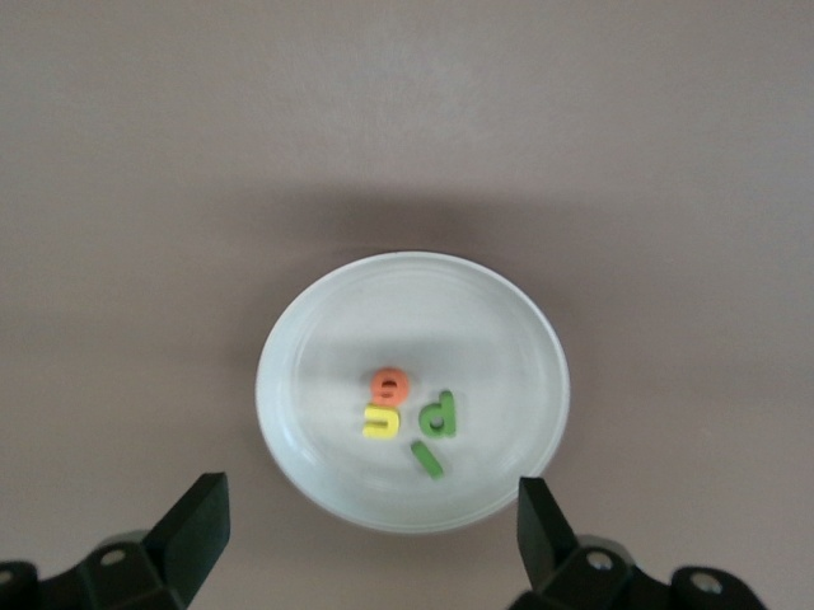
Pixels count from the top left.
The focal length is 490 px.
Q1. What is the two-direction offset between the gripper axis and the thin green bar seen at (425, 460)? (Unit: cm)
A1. right: 2.3, down: 6.9

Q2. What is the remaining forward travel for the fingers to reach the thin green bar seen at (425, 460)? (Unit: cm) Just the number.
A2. 17.4

